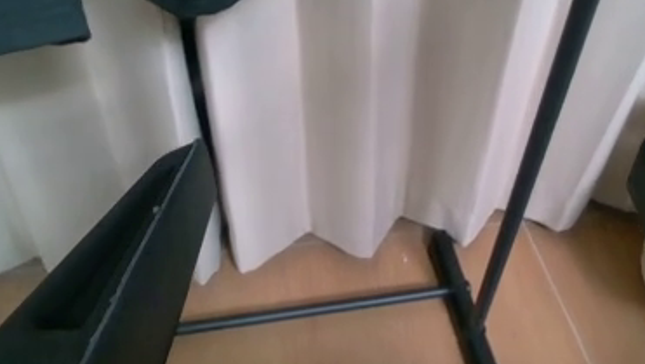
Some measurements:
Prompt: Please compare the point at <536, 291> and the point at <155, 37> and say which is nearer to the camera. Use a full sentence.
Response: Of the two, the point at <536, 291> and the point at <155, 37>, the one nearest the camera is the point at <155, 37>.

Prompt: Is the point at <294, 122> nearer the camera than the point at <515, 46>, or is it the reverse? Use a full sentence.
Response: Weighing the point at <294, 122> against the point at <515, 46> for camera distance, the nearer is the point at <515, 46>.

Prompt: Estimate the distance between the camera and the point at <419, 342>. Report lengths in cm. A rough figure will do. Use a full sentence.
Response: The distance from the camera to the point at <419, 342> is 89 cm.

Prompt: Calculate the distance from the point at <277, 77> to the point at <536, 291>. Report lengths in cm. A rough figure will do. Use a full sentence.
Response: The point at <536, 291> lies at a distance from the point at <277, 77> of about 58 cm.

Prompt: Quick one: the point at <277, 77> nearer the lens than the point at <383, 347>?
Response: Yes

